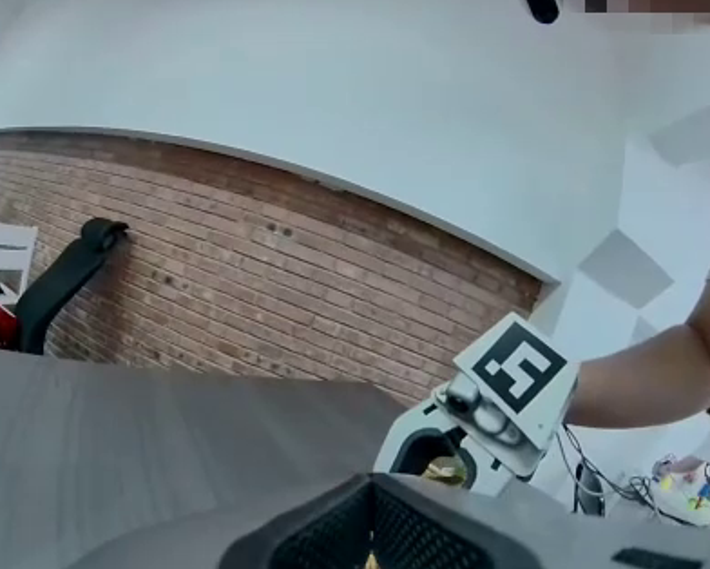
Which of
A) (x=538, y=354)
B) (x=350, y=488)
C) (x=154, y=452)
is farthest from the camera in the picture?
(x=154, y=452)

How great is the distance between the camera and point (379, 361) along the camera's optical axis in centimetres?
106.2

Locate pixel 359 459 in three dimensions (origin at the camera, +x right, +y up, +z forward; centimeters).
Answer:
(0.7, -34.1, 46.7)

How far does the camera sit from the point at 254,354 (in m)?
1.073

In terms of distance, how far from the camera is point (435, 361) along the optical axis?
105.8cm

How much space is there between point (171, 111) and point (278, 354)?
116.9 centimetres

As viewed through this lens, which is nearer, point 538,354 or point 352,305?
point 538,354

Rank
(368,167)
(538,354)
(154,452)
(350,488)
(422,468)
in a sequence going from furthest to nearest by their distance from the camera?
(368,167), (154,452), (422,468), (538,354), (350,488)

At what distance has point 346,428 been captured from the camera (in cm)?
58.7

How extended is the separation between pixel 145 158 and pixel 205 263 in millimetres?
668

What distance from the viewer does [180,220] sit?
3.670ft

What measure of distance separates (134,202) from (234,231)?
0.586 meters

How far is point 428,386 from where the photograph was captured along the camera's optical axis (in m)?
1.051

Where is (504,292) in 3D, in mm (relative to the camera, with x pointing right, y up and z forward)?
(624, -18, 1067)

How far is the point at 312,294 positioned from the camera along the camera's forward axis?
108.3 centimetres

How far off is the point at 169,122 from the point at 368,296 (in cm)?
114.7

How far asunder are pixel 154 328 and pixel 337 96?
1.236 meters

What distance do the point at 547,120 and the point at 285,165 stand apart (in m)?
1.086

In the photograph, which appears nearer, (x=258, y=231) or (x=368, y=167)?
(x=368, y=167)

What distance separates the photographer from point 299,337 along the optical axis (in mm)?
1073

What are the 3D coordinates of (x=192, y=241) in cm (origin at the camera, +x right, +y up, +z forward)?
(-69.5, 20.3, 111.0)

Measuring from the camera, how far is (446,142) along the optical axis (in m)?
0.964

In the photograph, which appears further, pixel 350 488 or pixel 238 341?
pixel 238 341
